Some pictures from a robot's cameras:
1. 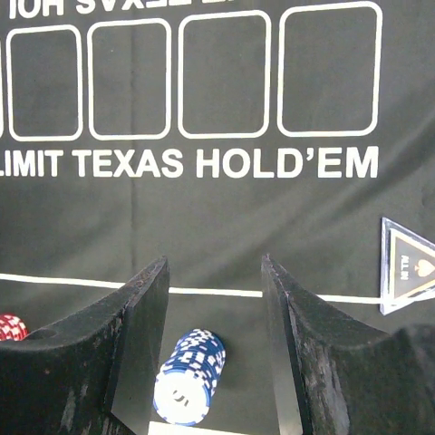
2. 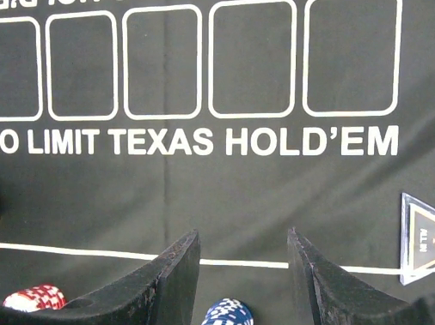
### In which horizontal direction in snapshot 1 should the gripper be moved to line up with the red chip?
Left.

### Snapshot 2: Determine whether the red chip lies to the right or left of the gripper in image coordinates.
Left.

